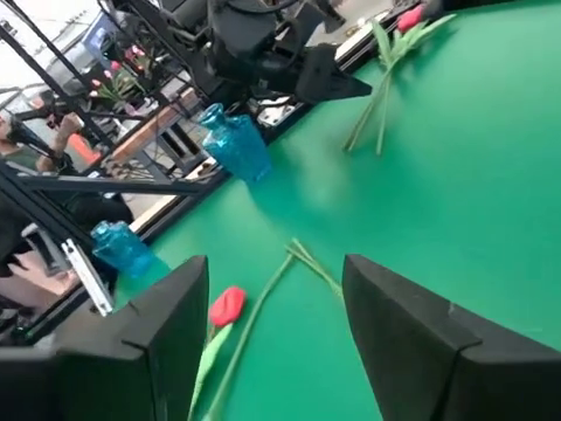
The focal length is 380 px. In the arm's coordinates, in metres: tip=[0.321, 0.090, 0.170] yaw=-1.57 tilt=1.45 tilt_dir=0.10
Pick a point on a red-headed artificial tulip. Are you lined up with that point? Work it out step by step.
Red-headed artificial tulip: at (227, 306)
Where the gripper would land if lowered vertically: below the picture
Offset right in the picture ≈ -0.150 m
Offset up in the picture ≈ 0.199 m
Picture right, in the arm's axes = (cos(yaw), sin(yaw)) = (cos(-1.57), sin(-1.57)) = (0.001, -1.000)
Picture up, in the arm's axes = (-sin(yaw), cos(yaw)) = (1.000, 0.001)
Move = offset right × picture right + offset up × picture up = -0.150 × (0.001, -1.000) + 0.199 × (1.000, 0.001) = (0.199, 0.150) m
New position = tip + move = (0.321, 0.090) + (0.199, 0.150) = (0.520, 0.240) m
Distance to move = √(0.199² + 0.150²) = 0.249 m
Lined up (within 0.02 m)? 0.249 ≥ 0.02, so no
